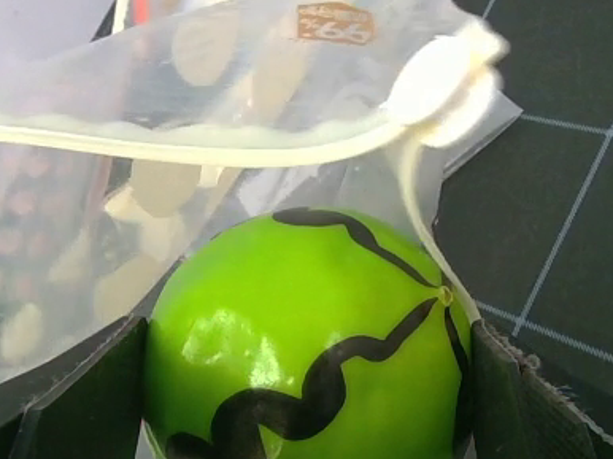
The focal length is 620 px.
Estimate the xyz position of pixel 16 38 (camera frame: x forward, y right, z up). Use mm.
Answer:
(662, -302, 198)

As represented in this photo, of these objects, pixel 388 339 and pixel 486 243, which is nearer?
pixel 388 339

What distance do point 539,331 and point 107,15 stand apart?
0.562 meters

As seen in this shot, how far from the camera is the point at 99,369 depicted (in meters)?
0.109

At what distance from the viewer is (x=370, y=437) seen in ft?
0.363

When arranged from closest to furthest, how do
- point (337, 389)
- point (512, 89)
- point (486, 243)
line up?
point (337, 389), point (486, 243), point (512, 89)

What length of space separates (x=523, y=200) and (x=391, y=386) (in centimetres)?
24.1

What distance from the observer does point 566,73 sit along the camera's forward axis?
342mm

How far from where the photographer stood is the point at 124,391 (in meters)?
0.122

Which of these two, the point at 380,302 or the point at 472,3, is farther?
the point at 472,3

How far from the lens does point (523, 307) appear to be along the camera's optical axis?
30.5 cm

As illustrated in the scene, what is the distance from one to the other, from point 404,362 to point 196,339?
3.9cm

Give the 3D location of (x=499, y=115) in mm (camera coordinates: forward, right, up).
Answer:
(352, 109, 64)

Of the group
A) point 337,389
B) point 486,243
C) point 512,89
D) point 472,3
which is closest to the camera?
point 337,389

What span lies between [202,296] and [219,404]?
0.82 inches

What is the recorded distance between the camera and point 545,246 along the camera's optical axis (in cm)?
31.1

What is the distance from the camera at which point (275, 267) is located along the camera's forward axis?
0.119 meters

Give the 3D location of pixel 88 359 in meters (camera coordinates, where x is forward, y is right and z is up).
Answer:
(0.111, -0.039, -0.023)

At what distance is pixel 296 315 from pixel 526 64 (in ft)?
0.981

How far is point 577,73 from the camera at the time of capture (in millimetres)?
339

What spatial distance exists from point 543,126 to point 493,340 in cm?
24.1

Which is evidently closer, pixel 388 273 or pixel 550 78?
pixel 388 273

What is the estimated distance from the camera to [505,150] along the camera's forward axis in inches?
13.55
